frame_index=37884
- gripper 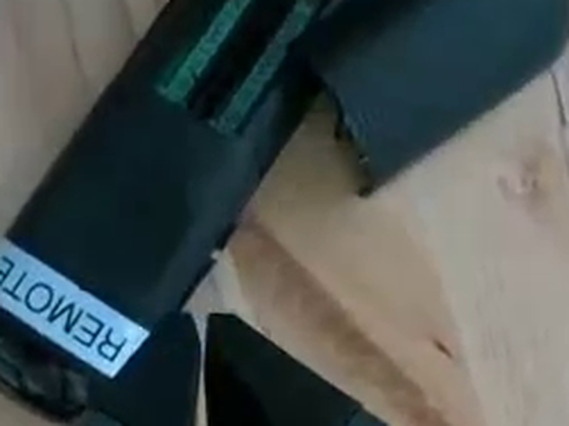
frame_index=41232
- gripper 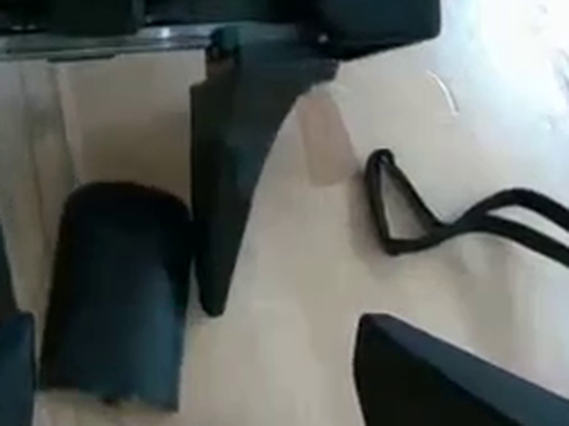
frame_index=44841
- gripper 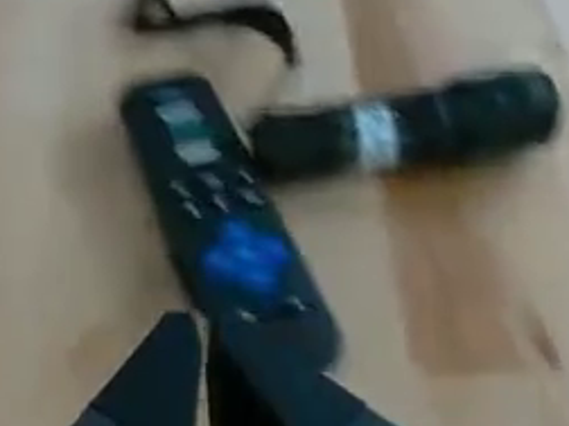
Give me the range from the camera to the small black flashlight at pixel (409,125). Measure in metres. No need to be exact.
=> 0.30 m
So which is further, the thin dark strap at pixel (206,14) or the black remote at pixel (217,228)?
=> the thin dark strap
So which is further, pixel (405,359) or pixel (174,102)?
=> pixel (174,102)
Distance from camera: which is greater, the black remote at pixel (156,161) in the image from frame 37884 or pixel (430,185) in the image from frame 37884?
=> pixel (430,185) in the image from frame 37884
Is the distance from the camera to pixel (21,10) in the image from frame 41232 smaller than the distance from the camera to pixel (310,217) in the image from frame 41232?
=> yes
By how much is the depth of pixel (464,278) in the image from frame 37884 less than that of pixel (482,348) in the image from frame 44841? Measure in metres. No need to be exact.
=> 0.07 m
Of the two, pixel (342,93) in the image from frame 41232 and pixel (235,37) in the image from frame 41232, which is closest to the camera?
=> pixel (235,37) in the image from frame 41232
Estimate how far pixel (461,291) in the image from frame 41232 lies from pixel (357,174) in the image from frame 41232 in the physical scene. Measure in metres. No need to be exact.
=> 0.05 m
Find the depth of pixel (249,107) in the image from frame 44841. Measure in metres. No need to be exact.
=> 0.33 m
